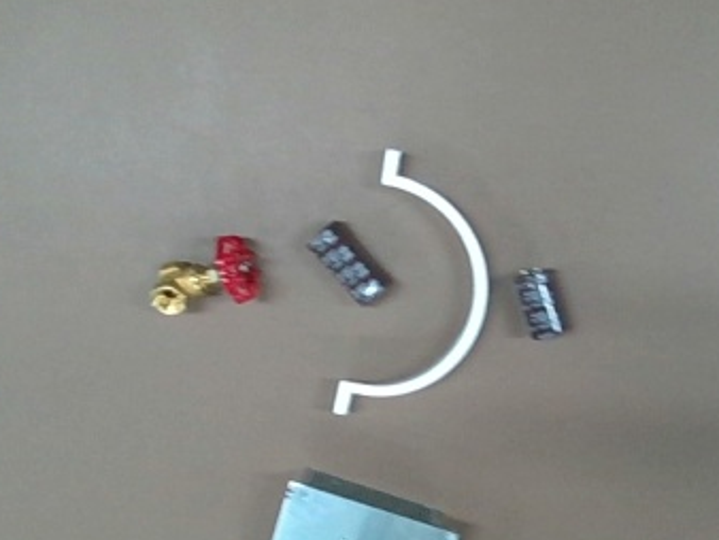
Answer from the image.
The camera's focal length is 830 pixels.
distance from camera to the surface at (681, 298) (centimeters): 60.1
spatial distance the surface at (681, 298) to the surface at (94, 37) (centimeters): 47.7
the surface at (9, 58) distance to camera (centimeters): 63.9
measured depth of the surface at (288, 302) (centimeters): 63.2
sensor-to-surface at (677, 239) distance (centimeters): 59.9
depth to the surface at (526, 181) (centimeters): 60.7
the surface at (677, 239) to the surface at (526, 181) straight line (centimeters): 11.8
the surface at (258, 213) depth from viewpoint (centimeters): 62.9
